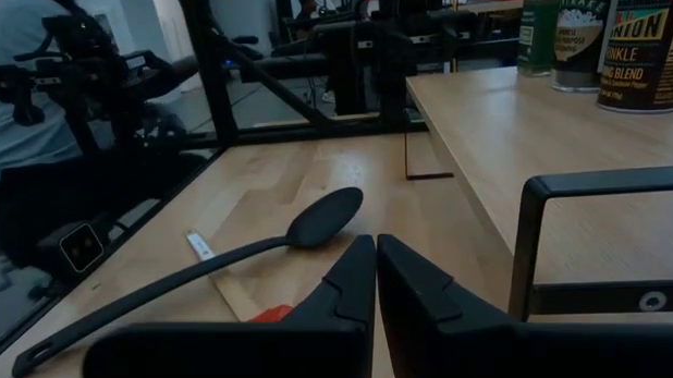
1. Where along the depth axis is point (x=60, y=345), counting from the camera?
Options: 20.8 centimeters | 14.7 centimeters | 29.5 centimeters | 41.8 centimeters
29.5 centimeters
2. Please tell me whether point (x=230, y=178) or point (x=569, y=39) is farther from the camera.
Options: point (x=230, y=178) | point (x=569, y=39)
point (x=230, y=178)
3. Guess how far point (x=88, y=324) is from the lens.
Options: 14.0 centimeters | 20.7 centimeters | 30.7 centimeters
30.7 centimeters
